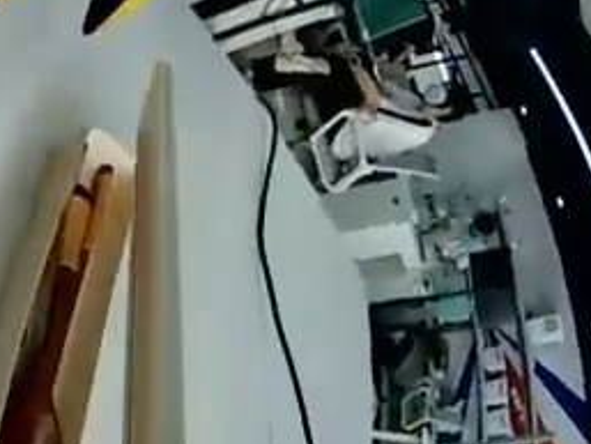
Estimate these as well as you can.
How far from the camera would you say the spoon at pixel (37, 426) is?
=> 6.7in
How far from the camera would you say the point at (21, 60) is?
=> 9.4in
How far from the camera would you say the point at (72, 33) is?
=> 11.4in
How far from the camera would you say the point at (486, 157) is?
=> 203.8in
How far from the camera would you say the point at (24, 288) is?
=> 7.4in
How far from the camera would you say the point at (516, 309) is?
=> 185.8in
